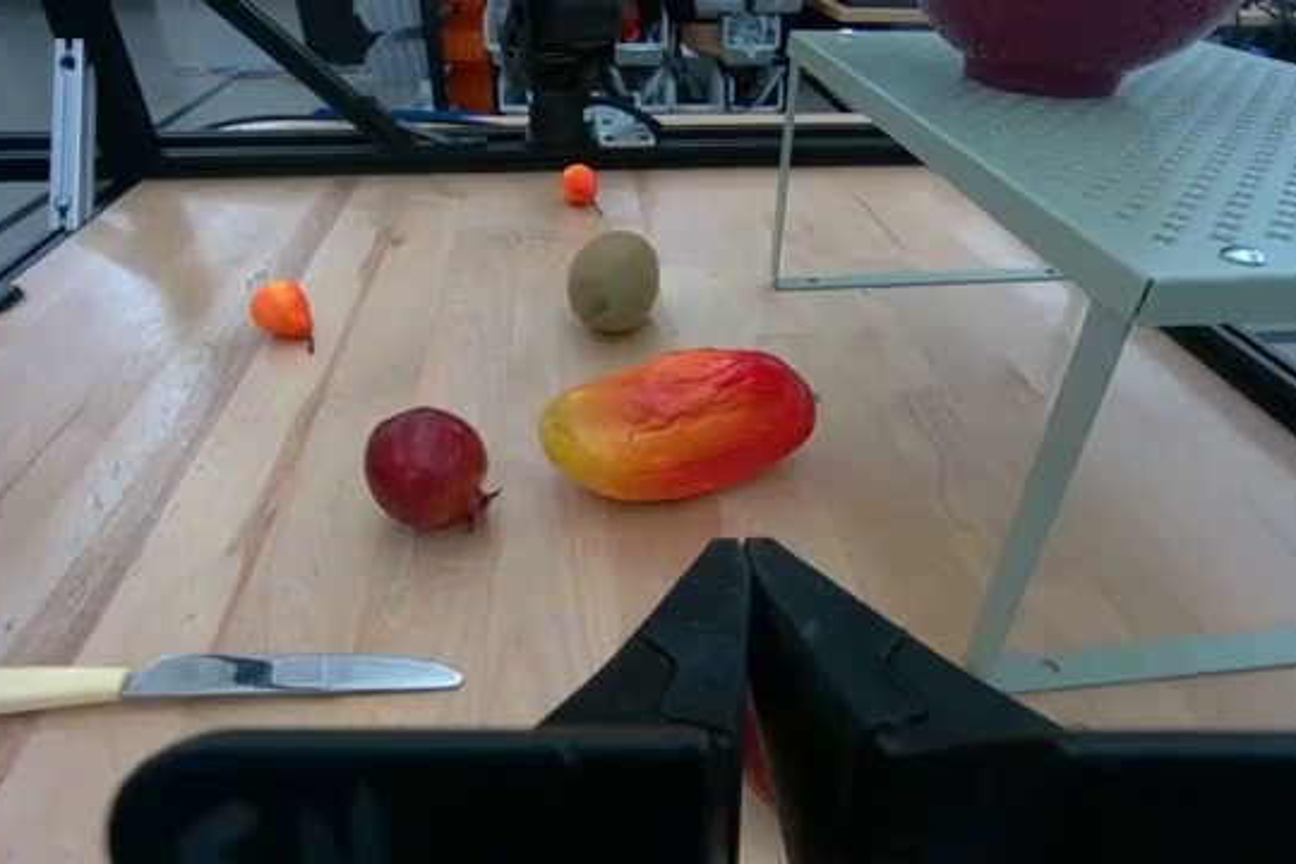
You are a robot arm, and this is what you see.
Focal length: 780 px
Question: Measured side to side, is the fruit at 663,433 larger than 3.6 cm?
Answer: yes

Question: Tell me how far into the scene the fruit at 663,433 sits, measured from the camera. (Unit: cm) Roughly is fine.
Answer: 32 cm

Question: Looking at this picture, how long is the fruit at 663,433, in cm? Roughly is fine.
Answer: 11 cm

